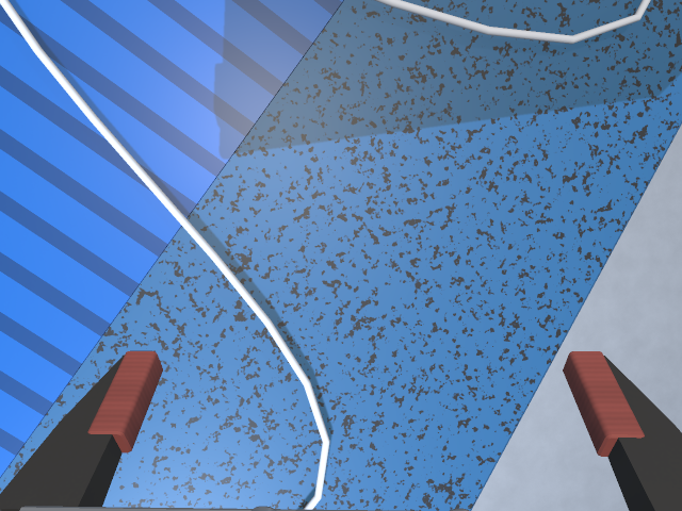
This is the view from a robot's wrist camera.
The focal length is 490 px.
[request] Hey, which is nearer the camera, pixel 601,32 or pixel 554,450?
[reply] pixel 601,32
[request] What's the z-distance of pixel 223,20 from the camera? Roughly is fine.
[reply] 193 mm
[request] I want to know how far pixel 554,450 is from pixel 451,477. Roughly is fine.
[reply] 1163 mm
[request] Distance of pixel 508,363 from the lens? Roughly is fine.
[reply] 218 mm
[request] Work out how far pixel 46,385 is from the camera's viewpoint. Roughly is fine.
[reply] 198 mm
[request] Q: distance between pixel 223,20 and pixel 508,363? Roughly is fine.
[reply] 186 mm
